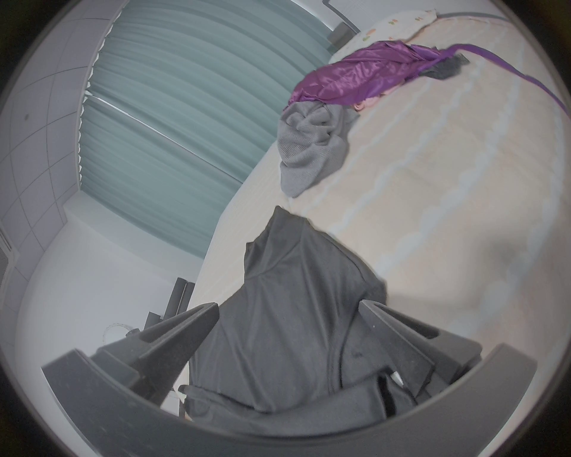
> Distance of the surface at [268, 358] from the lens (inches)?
6.2 inches.
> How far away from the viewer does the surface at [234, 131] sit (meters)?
1.251 meters.
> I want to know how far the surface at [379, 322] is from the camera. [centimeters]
6.2 centimeters.
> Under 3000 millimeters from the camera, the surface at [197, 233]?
Yes.
